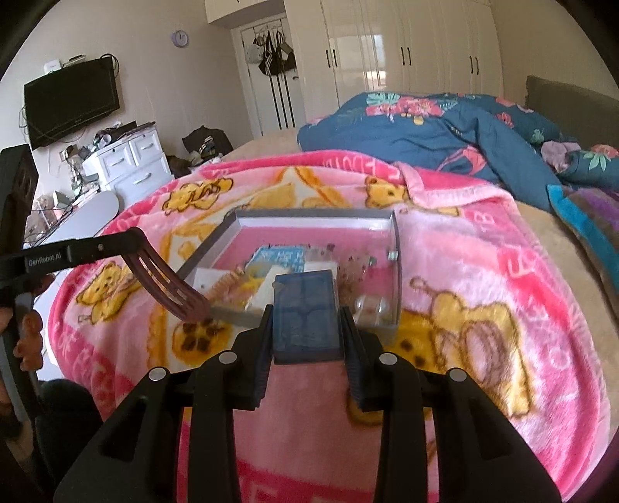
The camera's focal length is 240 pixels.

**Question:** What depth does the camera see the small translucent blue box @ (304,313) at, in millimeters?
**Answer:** The camera sees the small translucent blue box @ (304,313) at a depth of 105 mm.

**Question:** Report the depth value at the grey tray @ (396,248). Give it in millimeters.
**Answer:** The photo places the grey tray @ (396,248) at a depth of 313 mm.

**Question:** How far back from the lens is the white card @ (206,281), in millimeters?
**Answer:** Relative to the camera, the white card @ (206,281) sits at a depth of 328 mm.

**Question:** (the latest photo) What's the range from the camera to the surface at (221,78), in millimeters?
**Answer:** The camera sees the surface at (221,78) at a depth of 2255 mm.

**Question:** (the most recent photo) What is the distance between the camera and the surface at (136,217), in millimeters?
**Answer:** Relative to the camera, the surface at (136,217) sits at a depth of 549 mm.

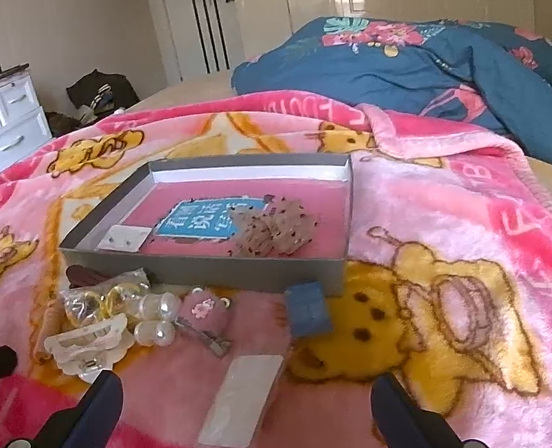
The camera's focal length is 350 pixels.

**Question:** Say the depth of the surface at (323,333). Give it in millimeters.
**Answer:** The surface at (323,333) appears at a camera distance of 254 mm.

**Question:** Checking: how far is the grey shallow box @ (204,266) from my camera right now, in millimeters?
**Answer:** The grey shallow box @ (204,266) sits 297 mm from the camera.

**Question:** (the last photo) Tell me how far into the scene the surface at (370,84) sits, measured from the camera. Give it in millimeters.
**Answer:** The surface at (370,84) is at a depth of 615 mm.

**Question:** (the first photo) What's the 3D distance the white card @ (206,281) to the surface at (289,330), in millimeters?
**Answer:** The straight-line distance between the white card @ (206,281) and the surface at (289,330) is 267 mm.

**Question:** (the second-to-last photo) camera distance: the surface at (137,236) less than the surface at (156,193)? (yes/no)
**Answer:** Yes

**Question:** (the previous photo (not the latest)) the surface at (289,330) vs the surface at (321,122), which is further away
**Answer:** Of the surface at (289,330) and the surface at (321,122), the more distant from the viewpoint is the surface at (321,122).

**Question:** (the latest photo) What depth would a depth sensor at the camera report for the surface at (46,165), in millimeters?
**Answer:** The surface at (46,165) is at a depth of 650 mm.

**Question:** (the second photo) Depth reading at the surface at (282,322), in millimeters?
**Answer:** The camera is separated from the surface at (282,322) by 268 mm.

